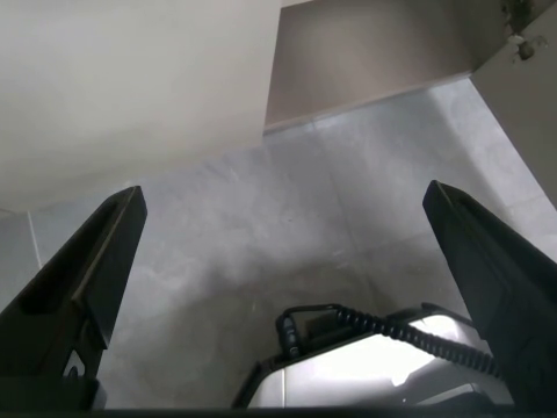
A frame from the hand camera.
For the grey floor seen at (236, 267) versus pixel (56, 83), closer to the camera is pixel (56, 83).
Seen from the camera, pixel (236, 230) lies at a depth of 69.4 cm.
The camera sees pixel (194, 194) at a depth of 69.6 cm.
The distance between the lens and pixel (317, 60) is 62.4 cm.
The distance separating the grey floor seen at (236, 267) and pixel (194, 194) is roughly 15.5 cm.
The camera sees pixel (267, 353) at a depth of 66.4 cm.
The vector from pixel (236, 230) to pixel (267, 353) has a length of 22.5 cm.
